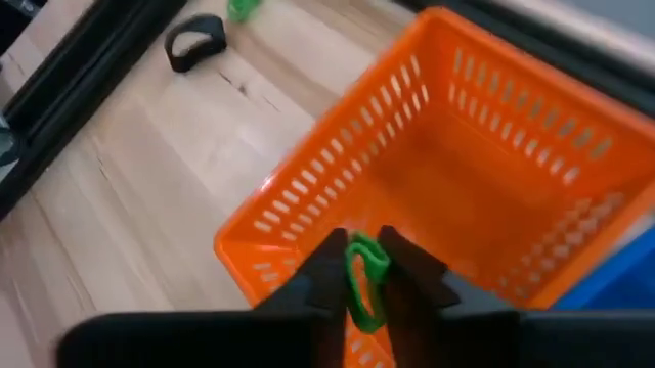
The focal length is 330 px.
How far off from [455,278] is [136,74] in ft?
1.07

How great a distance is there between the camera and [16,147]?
29.3 centimetres

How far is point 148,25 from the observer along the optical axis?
0.964 ft

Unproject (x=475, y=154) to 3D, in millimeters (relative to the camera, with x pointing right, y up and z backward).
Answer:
(77, 17, -181)

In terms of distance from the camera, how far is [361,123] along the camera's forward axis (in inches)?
6.68

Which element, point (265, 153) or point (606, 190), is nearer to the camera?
point (606, 190)

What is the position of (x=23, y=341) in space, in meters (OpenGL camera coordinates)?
(-0.245, -0.123, -0.261)

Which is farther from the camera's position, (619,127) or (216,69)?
(216,69)

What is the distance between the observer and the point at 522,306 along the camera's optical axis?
0.11 m

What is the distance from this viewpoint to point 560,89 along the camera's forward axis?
125mm

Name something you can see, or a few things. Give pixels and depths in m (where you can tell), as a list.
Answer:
- thin green rubber band (360,282)
- orange slatted plastic basket (491,193): 0.175 m

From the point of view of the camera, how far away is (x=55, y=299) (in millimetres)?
261

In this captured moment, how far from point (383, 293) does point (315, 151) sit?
0.09m

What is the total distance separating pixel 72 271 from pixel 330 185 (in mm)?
231

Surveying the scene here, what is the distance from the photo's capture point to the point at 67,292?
259 mm

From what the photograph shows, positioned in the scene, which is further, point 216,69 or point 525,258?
point 216,69

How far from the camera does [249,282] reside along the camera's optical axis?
0.15 m

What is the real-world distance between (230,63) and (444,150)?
179 millimetres
